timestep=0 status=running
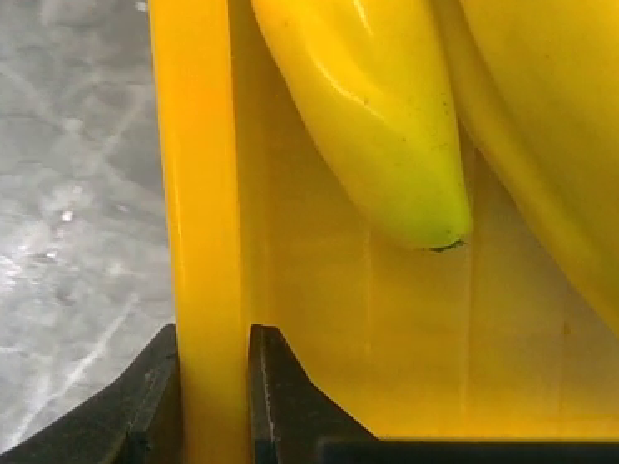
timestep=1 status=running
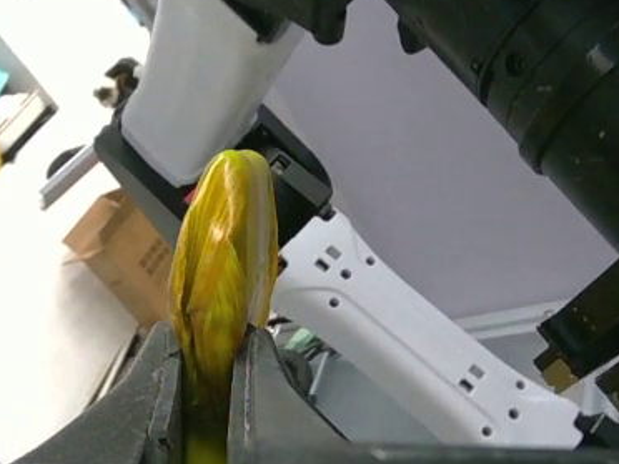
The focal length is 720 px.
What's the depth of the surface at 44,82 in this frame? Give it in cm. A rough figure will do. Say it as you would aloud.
Two hundred eighty-five centimetres
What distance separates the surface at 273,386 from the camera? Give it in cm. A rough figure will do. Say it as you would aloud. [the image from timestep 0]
Ten centimetres
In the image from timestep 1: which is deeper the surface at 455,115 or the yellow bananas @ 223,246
The surface at 455,115
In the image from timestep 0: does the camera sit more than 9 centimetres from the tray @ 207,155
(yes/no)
Yes
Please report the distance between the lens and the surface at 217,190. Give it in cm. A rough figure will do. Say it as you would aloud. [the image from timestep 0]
Twelve centimetres
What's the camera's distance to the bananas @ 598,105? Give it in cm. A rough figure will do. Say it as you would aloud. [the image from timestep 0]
Eleven centimetres
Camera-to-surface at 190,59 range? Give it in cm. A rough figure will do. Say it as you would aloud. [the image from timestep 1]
Thirty centimetres
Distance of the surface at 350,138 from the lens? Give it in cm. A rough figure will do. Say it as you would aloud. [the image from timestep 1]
Sixty-nine centimetres
